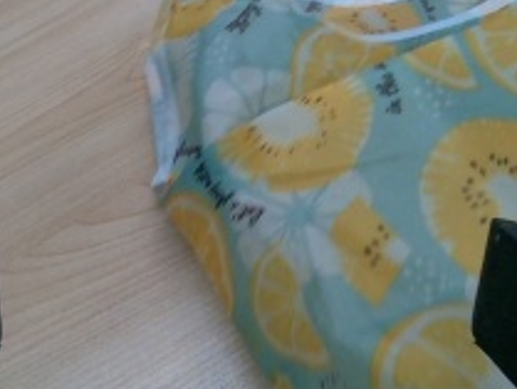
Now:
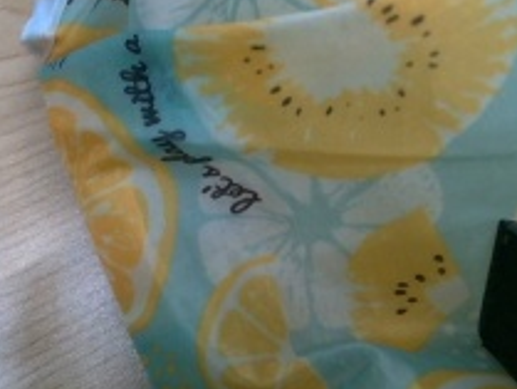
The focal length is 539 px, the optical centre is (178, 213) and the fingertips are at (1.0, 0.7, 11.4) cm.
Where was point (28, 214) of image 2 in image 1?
[166, 303]
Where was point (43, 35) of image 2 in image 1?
[162, 182]
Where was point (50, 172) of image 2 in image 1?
[178, 275]
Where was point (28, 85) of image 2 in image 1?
[159, 226]
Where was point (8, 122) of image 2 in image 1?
[149, 249]
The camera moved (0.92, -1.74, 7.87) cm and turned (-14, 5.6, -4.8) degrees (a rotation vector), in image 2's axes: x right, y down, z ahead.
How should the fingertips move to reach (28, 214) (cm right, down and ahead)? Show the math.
Match in image 1: (166, 303)
Lens distortion: small
Corrected for the turn = (166, 303) rotated by (14, -5.6, 4.8) degrees = (111, 167)
Shift in x = 111 - 28 = 83 px
Pixels from centre = 111 - 178 = -67 px
Depth = (focal length × move right - pixels from centre × move ahead) / shift = (539 × 0.92 - (-67) × 7.87) / 83 = (495.88 - (-527.29)) / 83 = 1023.17 / 83 = 12.3 cm
Right of the camera = (x - centre x) × depth / focal length = (28 - 178) × 12.3 / 539 = -3.4 cm
Down from the camera = (y - centre y) × depth / focal length = (214 - 213) × 12.3 / 539 = 0.0 cm
From the fingertips = (right, down, depth) - fingertips = (-3.4, 0.0, 12.3) - (1.0, 0.7, 11.4) = (-4.4, -0.7, 0.9) cm
Between the fingers? maybe
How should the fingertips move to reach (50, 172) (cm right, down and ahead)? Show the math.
Match in image 1: (178, 275)
Lens distortion: small
Corrected for the turn = (178, 275) rotated by (14, -5.6, 4.8) degrees = (125, 140)
Shift in x = 125 - 50 = 75 px
Pixels from centre = 125 - 178 = -53 px
Depth = (focal length × move right - pixels from centre × move ahead) / shift = (539 × 0.92 - (-53) × 7.87) / 75 = (495.88 - (-417.11)) / 75 = 912.99 / 75 = 12.2 cm
Right of the camera = (x - centre x) × depth / focal length = (50 - 178) × 12.2 / 539 = -2.9 cm
Down from the camera = (y - centre y) × depth / focal length = (172 - 213) × 12.2 / 539 = -0.9 cm
From the fingertips = (right, down, depth) - fingertips = (-2.9, -0.9, 12.2) - (1.0, 0.7, 11.4) = (-3.9, -1.6, 0.8) cm
Between the fingers? maybe
